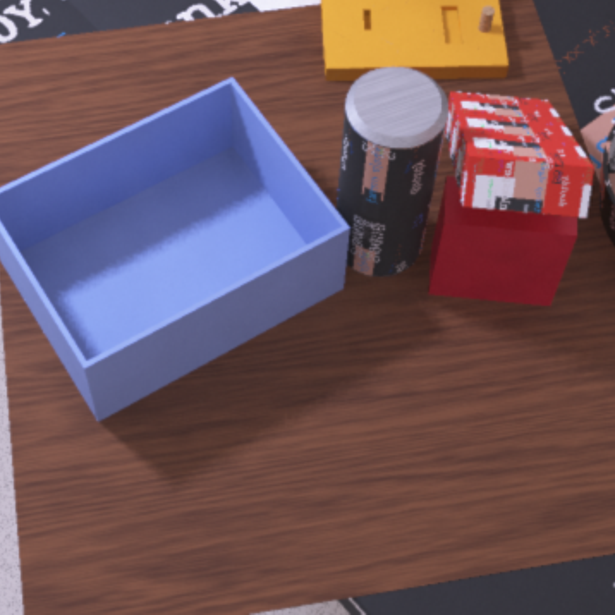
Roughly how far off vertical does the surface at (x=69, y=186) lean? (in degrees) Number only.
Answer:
0
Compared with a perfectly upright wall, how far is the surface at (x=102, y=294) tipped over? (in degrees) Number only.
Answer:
90
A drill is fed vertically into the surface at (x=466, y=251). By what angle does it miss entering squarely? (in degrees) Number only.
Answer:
90
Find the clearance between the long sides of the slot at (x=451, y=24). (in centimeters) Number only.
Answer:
1.1
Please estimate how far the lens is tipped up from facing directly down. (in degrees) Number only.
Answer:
30
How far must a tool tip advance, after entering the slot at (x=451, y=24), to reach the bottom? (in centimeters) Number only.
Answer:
0.4
